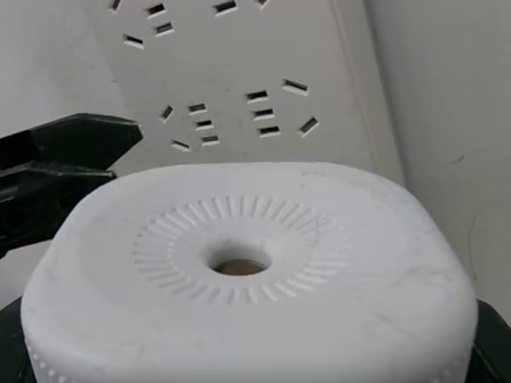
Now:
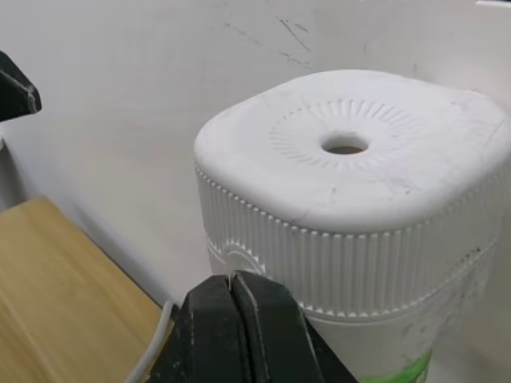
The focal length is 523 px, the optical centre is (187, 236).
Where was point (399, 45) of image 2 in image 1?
[183, 66]
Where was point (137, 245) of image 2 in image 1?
hidden
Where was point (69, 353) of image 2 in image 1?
out of view
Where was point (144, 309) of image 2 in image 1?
hidden
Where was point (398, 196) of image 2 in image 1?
moved
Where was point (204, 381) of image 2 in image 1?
on the gripper
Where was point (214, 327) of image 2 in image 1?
on the gripper
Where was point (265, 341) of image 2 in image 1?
on the gripper
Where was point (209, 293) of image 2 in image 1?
on the gripper
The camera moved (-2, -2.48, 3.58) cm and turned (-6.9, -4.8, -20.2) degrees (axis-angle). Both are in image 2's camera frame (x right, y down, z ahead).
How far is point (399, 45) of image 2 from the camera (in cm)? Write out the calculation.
Match in image 1: (183, 66)
Lens distortion: small
Corrected for the turn = (183, 66) rotated by (6.9, 4.8, 20.2) degrees = (301, 10)
Disparity in x = 301 - 399 = -98 px
Pixels from centre = 301 - 187 = 114 px
Depth = (focal length * move right - pixels from centre * move ahead) / disparity = (523 * (-2) - 114 * 3.58) / (-98) = (-1046 - 408.12) / (-98) = -1454.12 / (-98) = 14.8 cm
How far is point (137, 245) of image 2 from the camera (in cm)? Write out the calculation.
Match in image 1: hidden, so can't triangulate
Depth ≈ 48.6 cm
